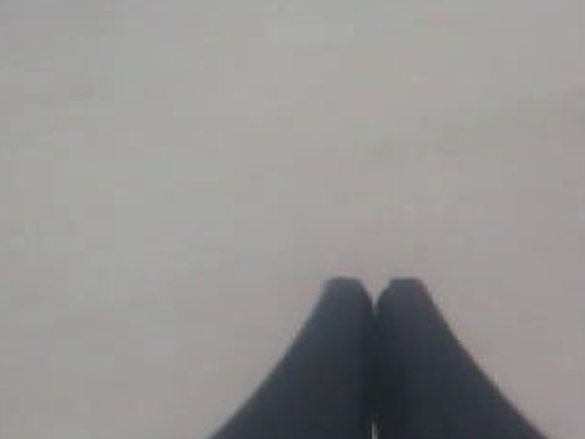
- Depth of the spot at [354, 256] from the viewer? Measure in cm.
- 40.1 cm.
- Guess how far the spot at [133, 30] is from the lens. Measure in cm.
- The camera is 60.6 cm from the spot at [133, 30].
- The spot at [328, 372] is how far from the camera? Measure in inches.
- 3.6 in.
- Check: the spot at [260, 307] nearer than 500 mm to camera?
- yes
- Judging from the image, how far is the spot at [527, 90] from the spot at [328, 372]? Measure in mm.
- ~414 mm
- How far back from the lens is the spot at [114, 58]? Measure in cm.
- I'd say 58.0 cm.
